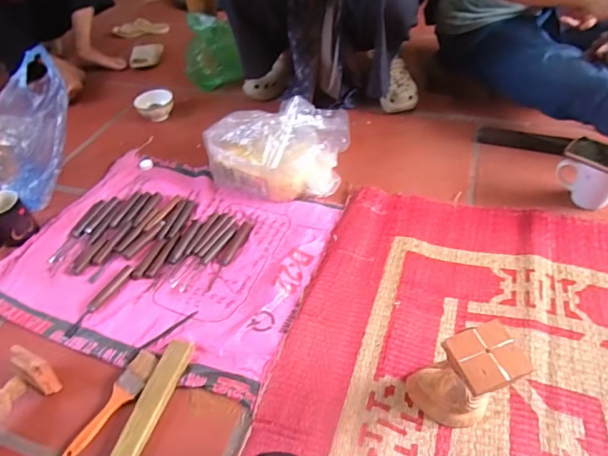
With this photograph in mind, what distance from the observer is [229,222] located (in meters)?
0.912

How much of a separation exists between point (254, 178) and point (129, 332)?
1.278ft

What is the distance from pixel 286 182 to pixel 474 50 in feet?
1.998

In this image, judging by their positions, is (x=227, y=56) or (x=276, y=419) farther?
(x=227, y=56)

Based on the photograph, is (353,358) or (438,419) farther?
(353,358)

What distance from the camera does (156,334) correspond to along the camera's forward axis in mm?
741

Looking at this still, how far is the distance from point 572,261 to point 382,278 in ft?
1.138

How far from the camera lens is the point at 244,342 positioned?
70.6 centimetres

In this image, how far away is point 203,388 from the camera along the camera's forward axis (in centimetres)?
66.8

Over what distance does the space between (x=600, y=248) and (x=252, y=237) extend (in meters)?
0.657

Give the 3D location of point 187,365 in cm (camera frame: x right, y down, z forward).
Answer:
(-18.6, 22.0, 68.6)

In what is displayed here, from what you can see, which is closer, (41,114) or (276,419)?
(276,419)

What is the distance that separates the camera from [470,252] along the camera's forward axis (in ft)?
2.695

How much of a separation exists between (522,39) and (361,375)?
91.0cm

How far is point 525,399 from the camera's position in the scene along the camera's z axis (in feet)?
2.032

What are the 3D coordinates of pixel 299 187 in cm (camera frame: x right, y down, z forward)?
(-1.0, -8.8, 92.9)

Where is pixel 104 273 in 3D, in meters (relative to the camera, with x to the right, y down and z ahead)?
(-0.388, 0.089, 0.835)

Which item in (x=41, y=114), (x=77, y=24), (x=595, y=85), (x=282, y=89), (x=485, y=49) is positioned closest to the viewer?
(x=595, y=85)

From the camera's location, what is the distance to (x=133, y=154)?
1.104 metres

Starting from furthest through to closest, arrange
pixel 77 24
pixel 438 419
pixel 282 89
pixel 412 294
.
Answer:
pixel 77 24 → pixel 282 89 → pixel 412 294 → pixel 438 419

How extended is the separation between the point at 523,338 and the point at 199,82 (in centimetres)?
107.6

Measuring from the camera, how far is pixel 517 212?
859mm

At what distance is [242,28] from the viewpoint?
3.246 ft
